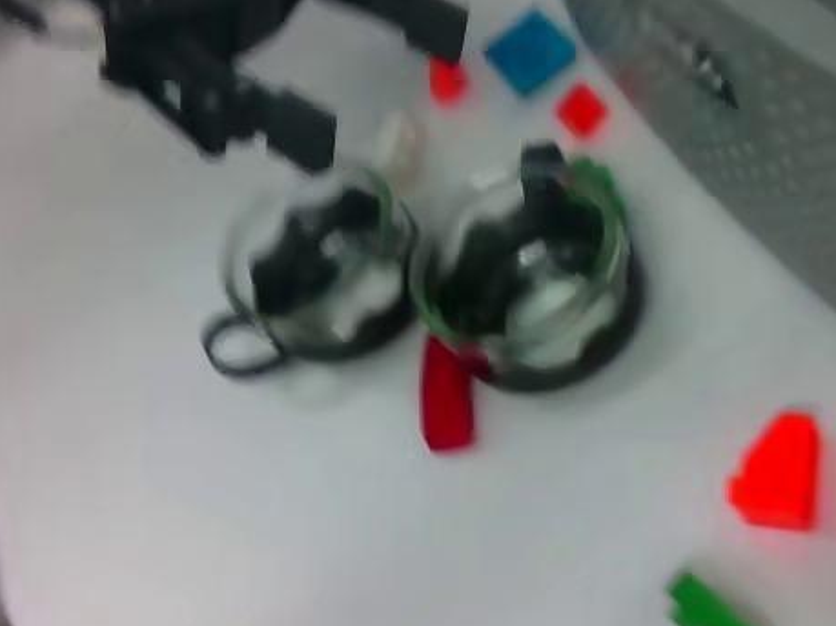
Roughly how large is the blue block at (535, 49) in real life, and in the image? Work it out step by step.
True size: about 3.1 cm
Opposite edges: (503, 77), (558, 30)
Size in pixels = sqrt((558 - 503)^2 + (77 - 30)^2) = 72 px
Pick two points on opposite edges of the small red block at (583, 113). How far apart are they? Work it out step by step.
True size: about 1.9 cm
Opposite edges: (566, 96), (598, 128)
Size in pixels = sqrt((598 - 566)^2 + (128 - 96)^2) = 45 px
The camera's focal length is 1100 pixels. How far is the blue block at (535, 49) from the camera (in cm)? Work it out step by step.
Distance from the camera = focal length * true size / size in pixels = 1100 * 3.1 / 72 = 47.4 cm
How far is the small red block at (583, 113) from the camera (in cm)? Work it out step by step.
Distance from the camera = focal length * true size / size in pixels = 1100 * 1.9 / 45 = 46.4 cm
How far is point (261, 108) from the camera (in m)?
0.34
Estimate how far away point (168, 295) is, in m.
0.51
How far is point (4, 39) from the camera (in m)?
0.70
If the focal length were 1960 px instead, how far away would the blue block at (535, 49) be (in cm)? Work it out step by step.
Distance from the camera = focal length * true size / size in pixels = 1960 * 3.1 / 72 = 84.4 cm
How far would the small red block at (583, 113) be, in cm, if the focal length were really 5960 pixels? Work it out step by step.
Distance from the camera = focal length * true size / size in pixels = 5960 * 1.9 / 45 = 251.6 cm
